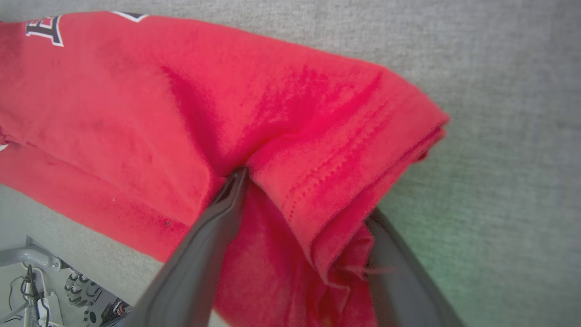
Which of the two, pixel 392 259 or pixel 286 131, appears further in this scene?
pixel 286 131

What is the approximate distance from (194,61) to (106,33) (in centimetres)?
6.7

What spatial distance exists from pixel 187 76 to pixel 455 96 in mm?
114

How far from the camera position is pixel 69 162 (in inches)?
5.78

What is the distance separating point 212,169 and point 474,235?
4.20 inches

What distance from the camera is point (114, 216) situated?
0.14 metres

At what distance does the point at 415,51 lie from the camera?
0.271 ft

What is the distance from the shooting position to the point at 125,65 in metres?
0.12

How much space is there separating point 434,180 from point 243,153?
0.254 feet

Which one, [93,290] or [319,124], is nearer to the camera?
[319,124]

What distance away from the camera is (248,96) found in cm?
9.4

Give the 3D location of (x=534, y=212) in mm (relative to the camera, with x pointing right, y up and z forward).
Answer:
(86, -19, 72)

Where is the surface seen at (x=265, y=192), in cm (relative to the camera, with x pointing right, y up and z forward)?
(-1.0, -1.4, 9.7)

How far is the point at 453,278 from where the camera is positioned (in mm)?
82

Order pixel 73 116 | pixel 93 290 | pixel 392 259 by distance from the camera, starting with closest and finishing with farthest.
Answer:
pixel 392 259
pixel 73 116
pixel 93 290

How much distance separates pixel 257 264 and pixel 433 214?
7.4 centimetres

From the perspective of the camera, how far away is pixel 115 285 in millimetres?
164

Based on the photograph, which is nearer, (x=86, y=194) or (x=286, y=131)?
(x=286, y=131)

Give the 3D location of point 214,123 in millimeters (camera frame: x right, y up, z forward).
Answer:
(-34, 17, 101)

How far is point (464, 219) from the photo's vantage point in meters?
0.08

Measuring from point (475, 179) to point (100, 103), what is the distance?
0.19 meters

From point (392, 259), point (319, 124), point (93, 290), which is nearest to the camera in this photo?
point (392, 259)

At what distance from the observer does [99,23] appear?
0.12 metres
